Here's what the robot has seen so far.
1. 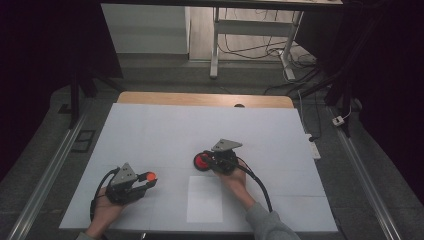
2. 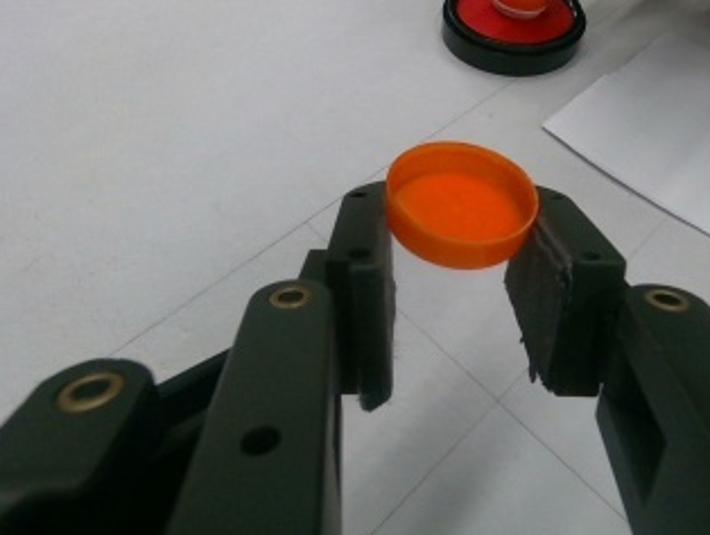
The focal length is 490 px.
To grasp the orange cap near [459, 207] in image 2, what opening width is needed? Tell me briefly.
roughly 3.1 centimetres

